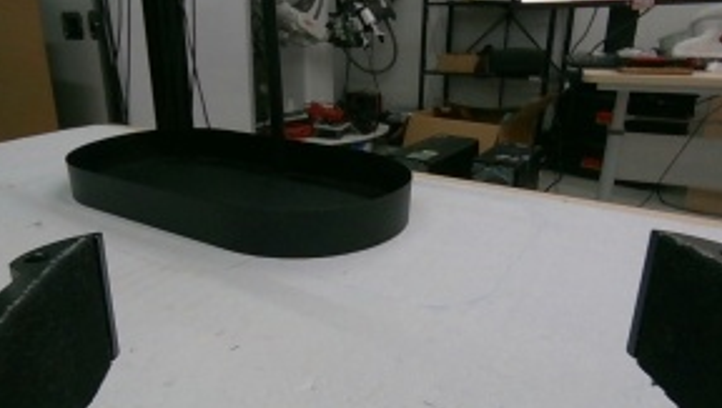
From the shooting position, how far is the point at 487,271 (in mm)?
304

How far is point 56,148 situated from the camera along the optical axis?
561mm

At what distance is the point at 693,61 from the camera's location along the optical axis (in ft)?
4.724

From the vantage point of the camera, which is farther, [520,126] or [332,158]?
[520,126]

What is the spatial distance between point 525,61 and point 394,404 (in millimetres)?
2842

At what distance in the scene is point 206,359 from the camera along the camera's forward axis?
0.220m

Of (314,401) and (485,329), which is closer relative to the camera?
(314,401)

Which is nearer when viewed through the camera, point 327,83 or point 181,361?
point 181,361

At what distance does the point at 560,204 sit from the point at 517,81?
105.07 inches

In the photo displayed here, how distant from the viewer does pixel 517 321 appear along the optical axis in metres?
0.253

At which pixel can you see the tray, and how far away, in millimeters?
[241, 188], 432 millimeters

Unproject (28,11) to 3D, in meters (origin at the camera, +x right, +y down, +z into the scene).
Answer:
(-1.169, -0.681, 1.847)

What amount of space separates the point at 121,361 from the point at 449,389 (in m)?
0.133

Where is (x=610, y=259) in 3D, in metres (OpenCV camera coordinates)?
(0.140, 0.032, 0.319)

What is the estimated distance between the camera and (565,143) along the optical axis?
257.5cm

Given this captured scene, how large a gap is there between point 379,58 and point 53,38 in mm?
1767

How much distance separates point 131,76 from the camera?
2.000 meters

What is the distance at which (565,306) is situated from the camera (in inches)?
10.48
